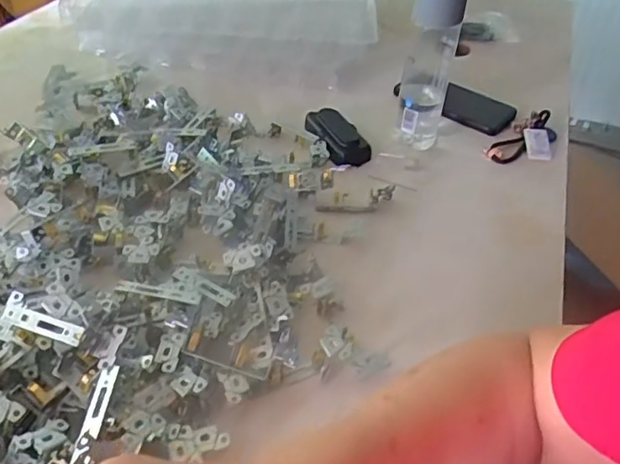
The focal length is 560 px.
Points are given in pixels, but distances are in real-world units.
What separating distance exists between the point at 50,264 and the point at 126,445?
213 millimetres

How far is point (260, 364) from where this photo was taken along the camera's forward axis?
1.500 feet

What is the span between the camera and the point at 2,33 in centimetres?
94.3

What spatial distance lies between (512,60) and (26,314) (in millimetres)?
887

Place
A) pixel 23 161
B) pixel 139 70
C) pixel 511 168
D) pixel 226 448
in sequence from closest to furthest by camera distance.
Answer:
1. pixel 226 448
2. pixel 23 161
3. pixel 511 168
4. pixel 139 70

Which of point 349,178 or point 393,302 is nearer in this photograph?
point 393,302

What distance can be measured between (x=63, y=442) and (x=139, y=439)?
0.046 meters

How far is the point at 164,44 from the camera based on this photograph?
83.9cm

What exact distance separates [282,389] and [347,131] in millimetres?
361

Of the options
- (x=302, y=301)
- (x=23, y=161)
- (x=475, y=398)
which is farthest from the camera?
(x=23, y=161)

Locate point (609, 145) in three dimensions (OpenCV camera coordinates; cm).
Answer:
(120.7, -34.9, 221.1)

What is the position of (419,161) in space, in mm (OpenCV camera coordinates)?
(139, -90, 703)

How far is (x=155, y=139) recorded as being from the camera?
0.629 m

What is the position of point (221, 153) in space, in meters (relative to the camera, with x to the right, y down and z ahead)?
(-0.105, -0.093, 0.661)

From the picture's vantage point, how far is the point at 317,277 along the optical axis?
53.3cm

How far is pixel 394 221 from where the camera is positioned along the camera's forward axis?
61.9 cm

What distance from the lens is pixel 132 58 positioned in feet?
2.739

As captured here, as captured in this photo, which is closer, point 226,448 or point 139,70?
point 226,448

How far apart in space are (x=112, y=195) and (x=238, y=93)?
31.5 centimetres

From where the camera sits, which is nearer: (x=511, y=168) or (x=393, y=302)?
(x=393, y=302)

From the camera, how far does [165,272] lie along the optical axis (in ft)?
1.785

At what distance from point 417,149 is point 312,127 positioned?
0.458ft

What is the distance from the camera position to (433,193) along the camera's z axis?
666mm
